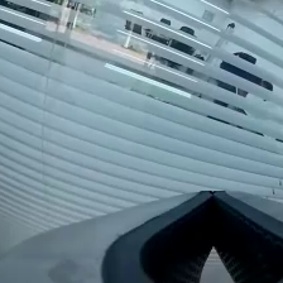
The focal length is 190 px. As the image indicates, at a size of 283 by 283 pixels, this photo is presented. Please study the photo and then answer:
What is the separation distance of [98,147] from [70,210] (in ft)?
0.481

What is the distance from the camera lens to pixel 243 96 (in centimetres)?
19.1

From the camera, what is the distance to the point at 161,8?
0.156m

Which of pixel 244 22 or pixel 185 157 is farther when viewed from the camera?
pixel 185 157

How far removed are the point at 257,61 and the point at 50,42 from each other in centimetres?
22.6

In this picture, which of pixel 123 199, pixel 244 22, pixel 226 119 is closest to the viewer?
pixel 244 22

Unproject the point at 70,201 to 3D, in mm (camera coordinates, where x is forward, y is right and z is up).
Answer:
(316, -114, -95)

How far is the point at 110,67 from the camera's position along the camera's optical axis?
0.196 meters

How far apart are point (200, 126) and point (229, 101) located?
1.80 inches

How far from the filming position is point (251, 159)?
23.4 cm

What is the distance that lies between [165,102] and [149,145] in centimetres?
6.0

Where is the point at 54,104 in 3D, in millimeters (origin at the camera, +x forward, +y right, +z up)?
(228, -103, 40)

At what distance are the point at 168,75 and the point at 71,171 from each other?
7.43 inches

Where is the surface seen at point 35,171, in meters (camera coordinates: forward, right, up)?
(0.289, -0.155, -0.046)

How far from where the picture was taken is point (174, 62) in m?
0.184

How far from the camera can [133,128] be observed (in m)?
0.230

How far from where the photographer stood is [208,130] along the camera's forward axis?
0.219 meters

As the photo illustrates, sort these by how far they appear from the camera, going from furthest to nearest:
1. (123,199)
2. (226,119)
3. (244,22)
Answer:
1. (123,199)
2. (226,119)
3. (244,22)

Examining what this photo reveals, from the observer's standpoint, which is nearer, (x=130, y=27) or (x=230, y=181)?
(x=130, y=27)

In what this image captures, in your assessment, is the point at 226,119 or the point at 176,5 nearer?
the point at 176,5

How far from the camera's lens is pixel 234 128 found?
8.39 inches

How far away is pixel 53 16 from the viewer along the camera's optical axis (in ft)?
0.582

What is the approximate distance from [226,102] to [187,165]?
0.325 feet
